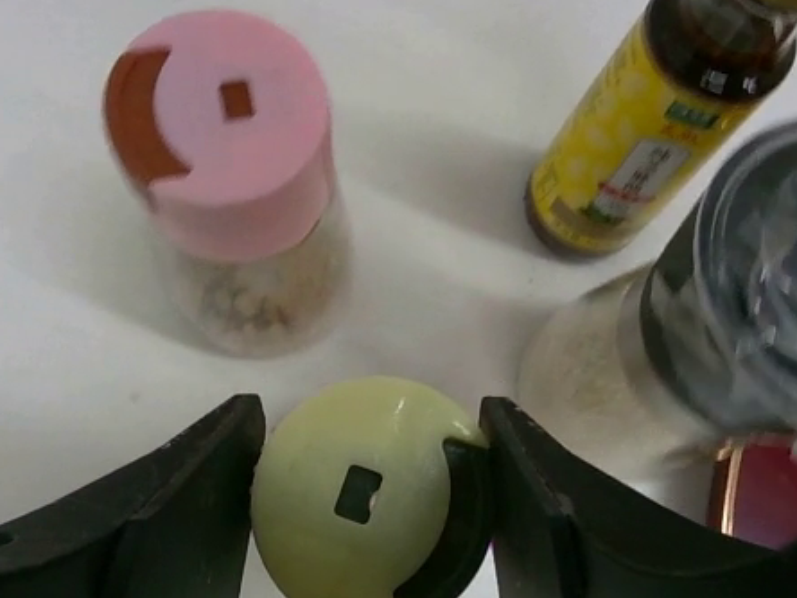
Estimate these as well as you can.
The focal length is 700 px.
Q: Before the grasp: does the jar at pixel (216, 108) fit within a 7.6 centimetres grip aperture?
A: yes
